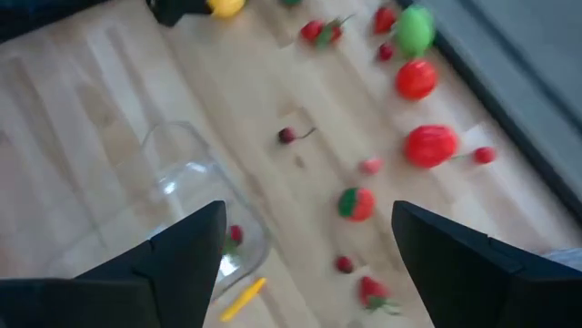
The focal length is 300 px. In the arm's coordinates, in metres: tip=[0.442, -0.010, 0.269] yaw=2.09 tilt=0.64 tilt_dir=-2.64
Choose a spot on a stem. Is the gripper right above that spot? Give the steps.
Stem: at (308, 133)
Where the gripper would land: (294, 239)
Offset right in the image ≈ 0.020 m
Offset up in the image ≈ 0.142 m
Image right, in the arm's axes = (cos(yaw), sin(yaw)) = (cos(2.09), sin(2.09)) = (-0.496, 0.868)
Image up, in the arm's axes = (-sin(yaw), cos(yaw)) = (-0.868, -0.496)
Move = offset right × image right + offset up × image up = 0.020 × (-0.496, 0.868) + 0.142 × (-0.868, -0.496) = (-0.133, -0.053) m
Target = tip + move = (0.442, -0.010) + (-0.133, -0.053) = (0.309, -0.063) m
Distance to move = √((-0.133)² + (-0.053)²) = 0.143 m
Lined up (within 0.02 m)? 0.143 ≥ 0.02, so no
